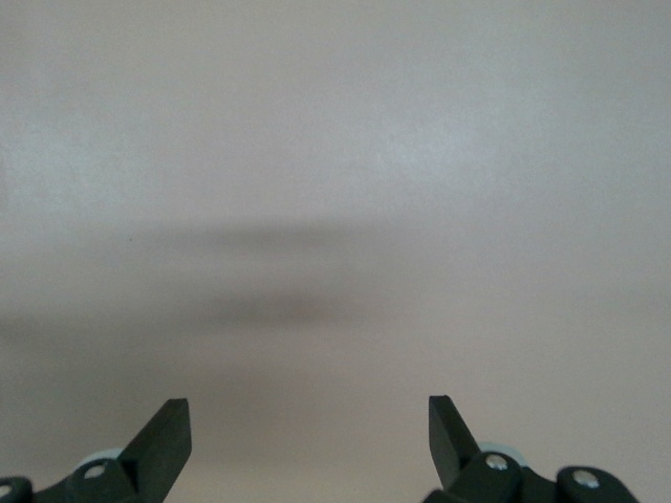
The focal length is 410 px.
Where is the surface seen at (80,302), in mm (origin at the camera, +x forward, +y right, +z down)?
(520, -333, 64)

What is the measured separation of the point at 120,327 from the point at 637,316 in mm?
646

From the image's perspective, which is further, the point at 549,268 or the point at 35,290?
the point at 35,290

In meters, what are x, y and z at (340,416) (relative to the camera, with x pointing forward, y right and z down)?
(0.524, 0.003, 0.212)

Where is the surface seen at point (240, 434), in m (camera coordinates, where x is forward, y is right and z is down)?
(0.535, -0.129, 0.240)

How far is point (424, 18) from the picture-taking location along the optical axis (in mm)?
448

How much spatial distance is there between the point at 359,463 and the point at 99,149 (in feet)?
1.697

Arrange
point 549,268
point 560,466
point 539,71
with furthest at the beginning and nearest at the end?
point 560,466 > point 549,268 > point 539,71

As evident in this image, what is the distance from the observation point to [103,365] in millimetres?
531

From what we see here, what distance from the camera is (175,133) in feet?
1.583

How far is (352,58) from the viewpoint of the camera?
45.9 cm

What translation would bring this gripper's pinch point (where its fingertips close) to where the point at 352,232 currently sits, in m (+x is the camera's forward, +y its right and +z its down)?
(0.325, 0.028, -0.085)

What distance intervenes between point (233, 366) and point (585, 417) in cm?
45.2

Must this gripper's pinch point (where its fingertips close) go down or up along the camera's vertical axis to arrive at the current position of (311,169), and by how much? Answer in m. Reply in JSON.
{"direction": "up", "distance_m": 0.159}

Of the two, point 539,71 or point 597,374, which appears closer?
point 539,71

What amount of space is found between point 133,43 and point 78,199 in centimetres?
20.0

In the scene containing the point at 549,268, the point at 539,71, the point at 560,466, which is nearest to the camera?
the point at 539,71

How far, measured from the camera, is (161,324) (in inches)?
20.41

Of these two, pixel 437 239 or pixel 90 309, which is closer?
pixel 437 239

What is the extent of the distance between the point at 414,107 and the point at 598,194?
0.773 ft

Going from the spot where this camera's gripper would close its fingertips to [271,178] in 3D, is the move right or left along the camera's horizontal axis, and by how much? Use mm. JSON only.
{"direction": "left", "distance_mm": 69}

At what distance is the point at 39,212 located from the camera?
505mm

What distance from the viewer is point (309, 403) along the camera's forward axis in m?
0.524

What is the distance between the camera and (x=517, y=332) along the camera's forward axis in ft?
1.627

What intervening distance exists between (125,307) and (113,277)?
0.041 metres

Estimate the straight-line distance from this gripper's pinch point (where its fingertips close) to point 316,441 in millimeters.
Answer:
413

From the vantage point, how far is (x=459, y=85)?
0.457 metres
